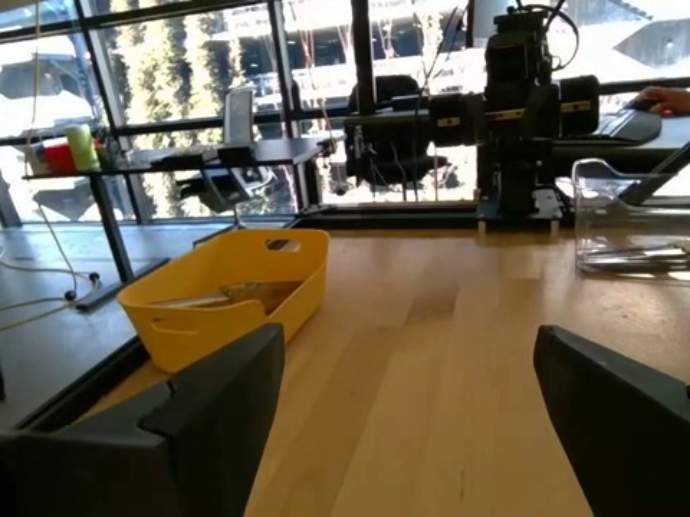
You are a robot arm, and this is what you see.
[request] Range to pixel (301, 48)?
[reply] 3.407 m
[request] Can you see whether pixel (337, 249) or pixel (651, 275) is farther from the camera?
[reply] pixel (337, 249)
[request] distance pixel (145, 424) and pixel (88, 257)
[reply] 3.926 m
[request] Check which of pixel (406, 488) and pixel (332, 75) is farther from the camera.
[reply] pixel (332, 75)
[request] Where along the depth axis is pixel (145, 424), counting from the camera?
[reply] 0.061 m
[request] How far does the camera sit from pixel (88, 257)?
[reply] 3.512 m
